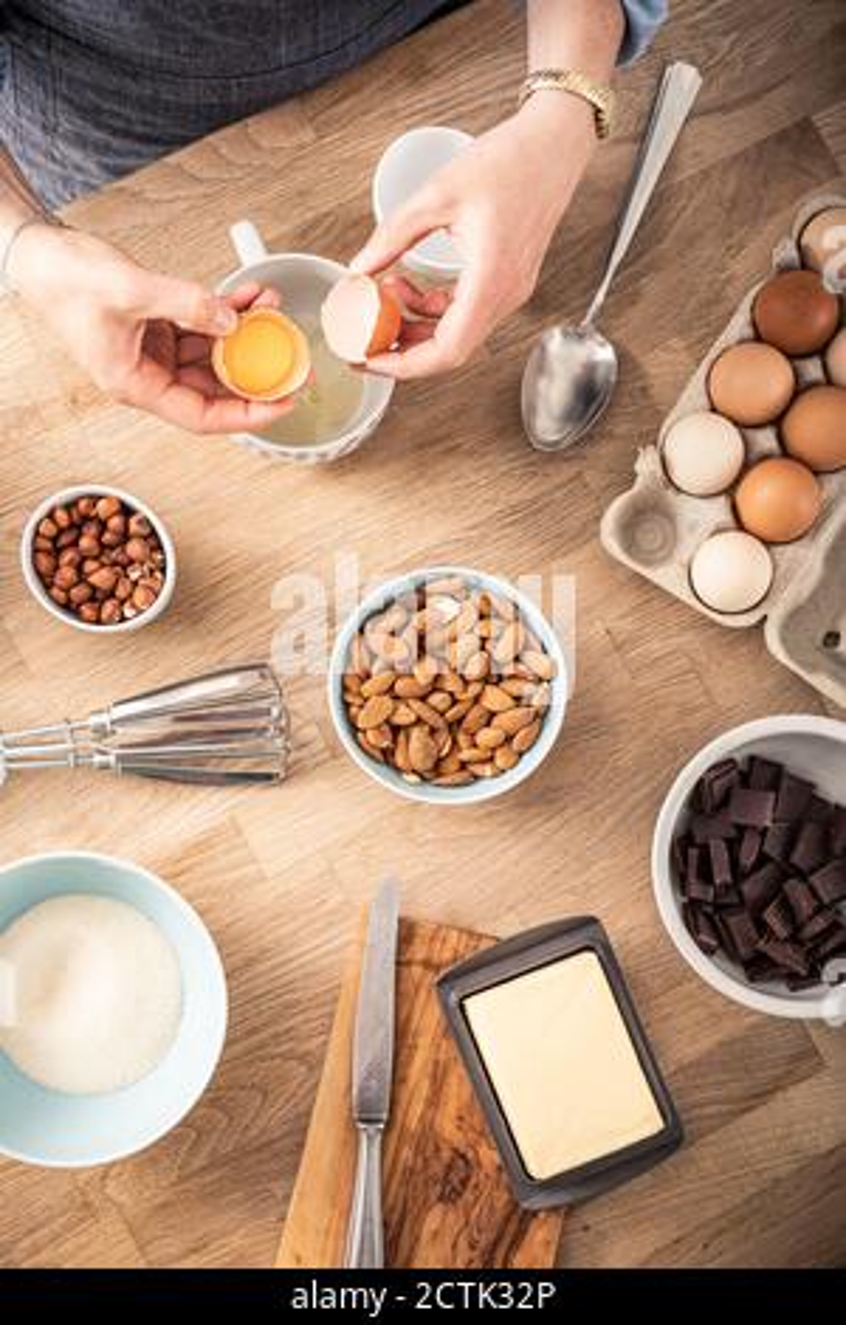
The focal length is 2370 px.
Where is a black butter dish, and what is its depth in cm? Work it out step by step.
Location: (559, 1064)
Opposite edges: (514, 937), (604, 1191)
Span in pixels = sqrt((604 - 514)^2 + (1191 - 937)^2) = 269 px
True span: about 13.7 cm
Distance = focal length * true span / span in pixels = 2370 * 13.7 / 269 = 120.7 cm
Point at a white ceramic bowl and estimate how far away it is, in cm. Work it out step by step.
Location: (480, 785)
Opposite edges: (382, 584), (509, 790)
Span in pixels = sqrt((509 - 382)^2 + (790 - 584)^2) = 242 px
True span: about 12.6 cm
Distance = focal length * true span / span in pixels = 2370 * 12.6 / 242 = 123.4 cm
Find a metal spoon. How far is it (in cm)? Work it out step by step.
Location: (585, 350)
Opposite edges: (542, 449), (686, 66)
Span in pixels = sqrt((686 - 542)^2 + (449 - 66)^2) = 409 px
True span: about 21.7 cm
Distance = focal length * true span / span in pixels = 2370 * 21.7 / 409 = 125.7 cm
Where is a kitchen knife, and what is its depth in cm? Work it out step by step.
Location: (373, 1075)
Opposite edges: (362, 1267), (387, 880)
Span in pixels = sqrt((387 - 362)^2 + (1267 - 880)^2) = 388 px
True span: about 19.8 cm
Distance = focal length * true span / span in pixels = 2370 * 19.8 / 388 = 120.9 cm
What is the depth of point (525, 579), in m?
1.271
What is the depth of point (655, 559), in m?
1.271
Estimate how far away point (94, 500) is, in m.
1.233
